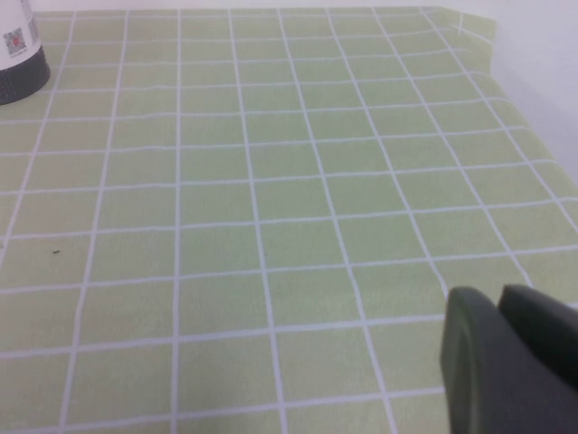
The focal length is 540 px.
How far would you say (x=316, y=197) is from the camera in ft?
1.195

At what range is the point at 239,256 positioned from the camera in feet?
1.066

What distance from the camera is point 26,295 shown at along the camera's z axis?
0.981ft

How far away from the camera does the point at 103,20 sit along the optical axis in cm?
51.5

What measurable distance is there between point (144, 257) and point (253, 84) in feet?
0.660

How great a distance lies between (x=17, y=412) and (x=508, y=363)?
0.240m

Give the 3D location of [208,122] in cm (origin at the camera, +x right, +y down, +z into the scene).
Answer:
(-5.6, -7.7, 41.8)

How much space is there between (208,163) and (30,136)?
0.133 metres

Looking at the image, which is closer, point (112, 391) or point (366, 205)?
point (112, 391)

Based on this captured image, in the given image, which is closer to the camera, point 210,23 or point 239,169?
point 239,169

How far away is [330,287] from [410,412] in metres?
0.081

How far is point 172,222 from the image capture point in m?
0.343

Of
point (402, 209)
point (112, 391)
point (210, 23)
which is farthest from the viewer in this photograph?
point (210, 23)

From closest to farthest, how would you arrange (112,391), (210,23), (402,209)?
(112,391), (402,209), (210,23)

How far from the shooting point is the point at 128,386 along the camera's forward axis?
10.38 inches

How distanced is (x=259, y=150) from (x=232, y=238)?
3.52 inches

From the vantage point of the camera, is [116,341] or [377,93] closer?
[116,341]

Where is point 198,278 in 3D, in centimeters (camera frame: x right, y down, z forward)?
(-4.8, 3.2, 31.1)

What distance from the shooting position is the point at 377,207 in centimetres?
36.0

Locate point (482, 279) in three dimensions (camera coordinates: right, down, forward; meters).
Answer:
(0.118, 0.033, 0.321)

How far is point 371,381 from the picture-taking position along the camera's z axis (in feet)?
0.885

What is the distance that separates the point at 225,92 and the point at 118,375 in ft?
0.848

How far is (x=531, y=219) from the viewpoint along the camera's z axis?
35.8cm
